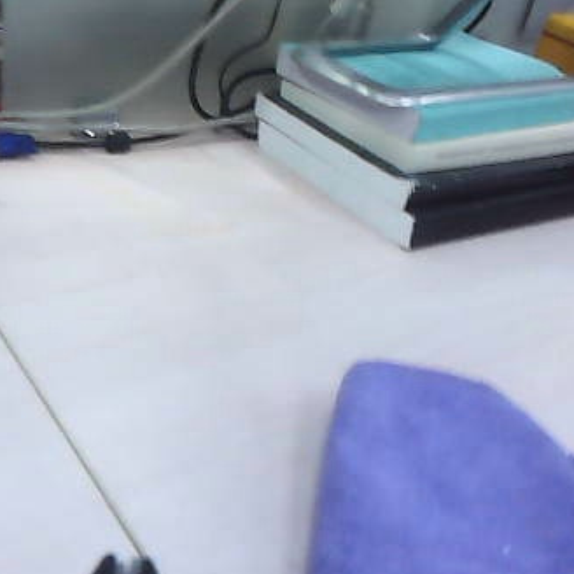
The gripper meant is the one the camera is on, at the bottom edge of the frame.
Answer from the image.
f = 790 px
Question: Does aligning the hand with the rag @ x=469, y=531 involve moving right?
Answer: yes

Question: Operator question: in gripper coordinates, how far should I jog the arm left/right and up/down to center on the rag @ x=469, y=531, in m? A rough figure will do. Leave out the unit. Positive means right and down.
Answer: 0.12, 0.20

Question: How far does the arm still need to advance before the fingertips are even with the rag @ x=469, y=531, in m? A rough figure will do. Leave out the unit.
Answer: 0.18

